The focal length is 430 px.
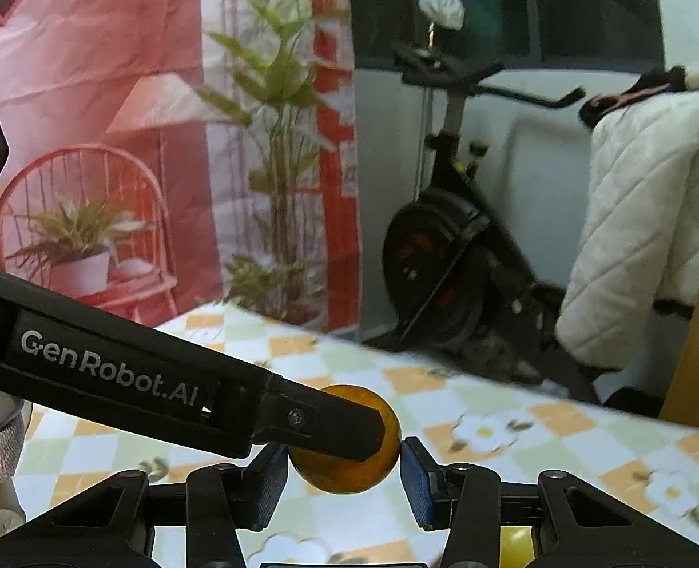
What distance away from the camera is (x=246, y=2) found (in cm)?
82.6

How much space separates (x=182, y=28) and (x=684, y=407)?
1151 mm

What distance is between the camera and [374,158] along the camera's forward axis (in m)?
1.496

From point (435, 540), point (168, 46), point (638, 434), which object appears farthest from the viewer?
point (168, 46)

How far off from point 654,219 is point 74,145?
1074 millimetres

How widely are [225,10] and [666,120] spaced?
2.967ft

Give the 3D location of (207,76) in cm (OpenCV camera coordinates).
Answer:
(-31.0, -47.7, 84.3)

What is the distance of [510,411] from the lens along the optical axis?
37.1 cm

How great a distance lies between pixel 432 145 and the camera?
1189 mm

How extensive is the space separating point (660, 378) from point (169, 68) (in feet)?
4.659

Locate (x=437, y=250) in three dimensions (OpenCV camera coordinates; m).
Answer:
(0.256, -0.102, 1.237)

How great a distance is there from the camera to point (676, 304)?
0.575m

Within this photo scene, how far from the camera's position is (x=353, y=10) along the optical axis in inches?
55.36

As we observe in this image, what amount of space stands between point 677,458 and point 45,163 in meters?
1.106

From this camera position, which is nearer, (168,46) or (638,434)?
(638,434)

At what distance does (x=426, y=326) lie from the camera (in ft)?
4.521

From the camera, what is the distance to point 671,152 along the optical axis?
49.3cm

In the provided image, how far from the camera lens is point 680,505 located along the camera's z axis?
22.6cm

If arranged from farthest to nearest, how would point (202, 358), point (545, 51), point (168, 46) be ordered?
point (545, 51) → point (168, 46) → point (202, 358)

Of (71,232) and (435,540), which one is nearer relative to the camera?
(435,540)

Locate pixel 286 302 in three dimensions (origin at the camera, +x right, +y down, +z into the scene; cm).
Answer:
(-16.3, 4.8, 110.7)

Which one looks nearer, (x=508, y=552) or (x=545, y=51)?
(x=508, y=552)

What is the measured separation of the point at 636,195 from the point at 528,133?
751 millimetres
